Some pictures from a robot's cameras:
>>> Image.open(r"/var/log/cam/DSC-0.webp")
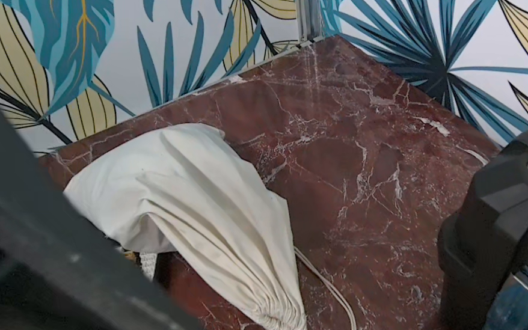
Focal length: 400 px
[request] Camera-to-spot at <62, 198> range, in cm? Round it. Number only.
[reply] 8
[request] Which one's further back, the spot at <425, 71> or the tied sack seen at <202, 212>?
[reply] spot at <425, 71>
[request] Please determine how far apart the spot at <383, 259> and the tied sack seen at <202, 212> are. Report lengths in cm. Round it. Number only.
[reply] 19
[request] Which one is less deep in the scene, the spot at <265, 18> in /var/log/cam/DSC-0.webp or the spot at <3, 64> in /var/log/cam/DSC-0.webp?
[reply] spot at <3, 64> in /var/log/cam/DSC-0.webp
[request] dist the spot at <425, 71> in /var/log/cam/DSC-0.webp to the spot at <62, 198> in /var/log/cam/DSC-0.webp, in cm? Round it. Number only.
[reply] 56
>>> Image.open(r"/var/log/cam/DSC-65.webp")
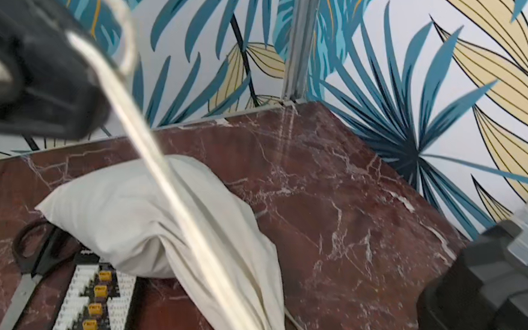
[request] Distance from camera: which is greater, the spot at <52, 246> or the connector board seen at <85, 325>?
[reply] spot at <52, 246>
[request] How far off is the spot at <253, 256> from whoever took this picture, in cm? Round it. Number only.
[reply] 39
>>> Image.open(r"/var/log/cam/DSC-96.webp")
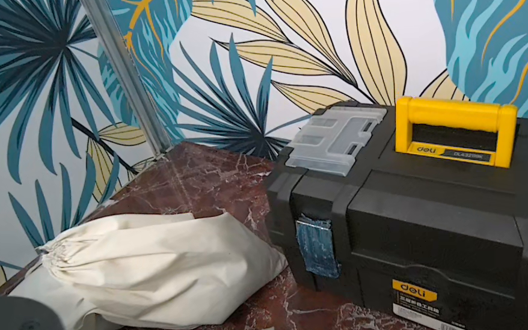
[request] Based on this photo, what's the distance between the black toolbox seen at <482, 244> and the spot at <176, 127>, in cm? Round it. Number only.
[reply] 75
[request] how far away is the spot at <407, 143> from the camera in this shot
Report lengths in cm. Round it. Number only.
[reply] 43
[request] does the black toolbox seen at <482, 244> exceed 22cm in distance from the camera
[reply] yes
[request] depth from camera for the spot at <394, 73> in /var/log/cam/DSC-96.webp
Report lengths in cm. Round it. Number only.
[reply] 57
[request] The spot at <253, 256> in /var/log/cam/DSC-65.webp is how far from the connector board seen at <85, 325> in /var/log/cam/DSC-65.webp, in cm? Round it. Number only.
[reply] 16
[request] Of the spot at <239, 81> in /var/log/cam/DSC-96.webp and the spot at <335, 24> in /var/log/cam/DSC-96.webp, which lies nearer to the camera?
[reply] spot at <335, 24> in /var/log/cam/DSC-96.webp
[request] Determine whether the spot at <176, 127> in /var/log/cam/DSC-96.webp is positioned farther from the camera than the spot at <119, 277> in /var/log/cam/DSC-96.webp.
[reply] yes
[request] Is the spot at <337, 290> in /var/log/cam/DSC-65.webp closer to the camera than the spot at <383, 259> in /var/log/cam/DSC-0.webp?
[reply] no
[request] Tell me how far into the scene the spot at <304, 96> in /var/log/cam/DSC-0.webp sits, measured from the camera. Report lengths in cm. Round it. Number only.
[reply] 61
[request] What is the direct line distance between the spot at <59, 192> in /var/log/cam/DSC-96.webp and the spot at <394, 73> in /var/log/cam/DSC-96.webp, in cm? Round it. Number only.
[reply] 68
